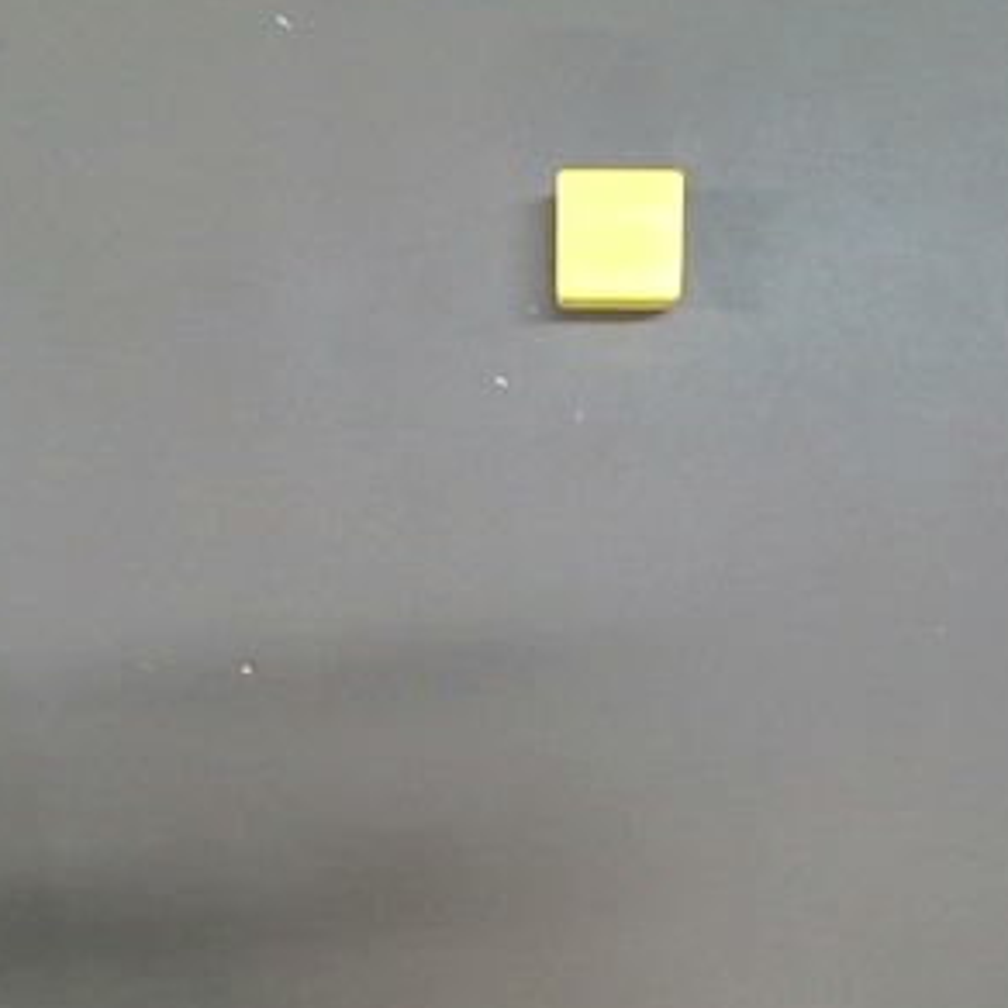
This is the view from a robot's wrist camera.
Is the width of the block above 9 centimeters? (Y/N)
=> N
